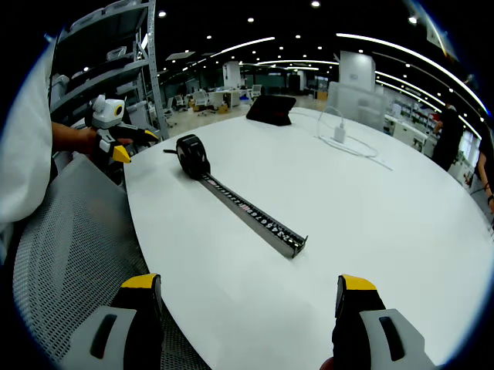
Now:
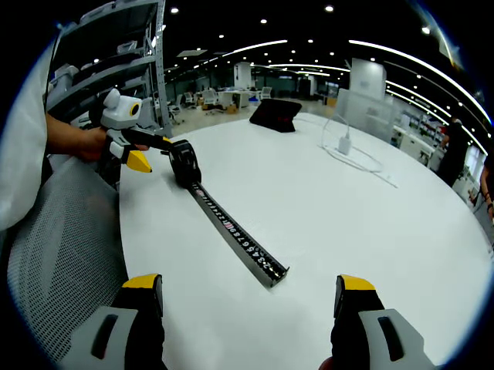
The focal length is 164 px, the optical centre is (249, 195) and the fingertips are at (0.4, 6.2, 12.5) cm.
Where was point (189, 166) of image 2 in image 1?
[199, 159]
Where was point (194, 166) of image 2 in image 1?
[203, 158]
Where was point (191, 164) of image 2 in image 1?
[200, 156]
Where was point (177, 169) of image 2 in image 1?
[186, 163]
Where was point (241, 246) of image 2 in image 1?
[260, 224]
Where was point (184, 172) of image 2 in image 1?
[193, 163]
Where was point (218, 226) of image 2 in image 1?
[234, 210]
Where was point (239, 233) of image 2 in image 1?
[257, 213]
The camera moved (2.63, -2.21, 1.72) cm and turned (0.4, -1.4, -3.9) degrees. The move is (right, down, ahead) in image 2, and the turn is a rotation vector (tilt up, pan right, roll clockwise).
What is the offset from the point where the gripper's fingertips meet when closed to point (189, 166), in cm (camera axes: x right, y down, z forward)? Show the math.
In image 1: (199, 159)
Lens distortion: too large to triangulate
Estimated depth: about 29.3 cm
Right of the camera: about -11.4 cm
Down from the camera: about -5.4 cm
From the fingertips = (right, down, depth) - fingertips = (-11.4, -5.4, 29.3) - (0.4, 6.2, 12.5) = (-11.8, -11.6, 16.8) cm
Between the fingers? no
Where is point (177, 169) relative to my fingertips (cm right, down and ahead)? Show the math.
In image 1: (186, 163)
Lens distortion: too large to triangulate
Estimated depth: about 30.1 cm
Right of the camera: about -14.2 cm
Down from the camera: about -5.2 cm
From the fingertips = (right, down, depth) - fingertips = (-14.2, -5.2, 30.1) - (0.4, 6.2, 12.5) = (-14.6, -11.4, 17.6) cm
Between the fingers? no
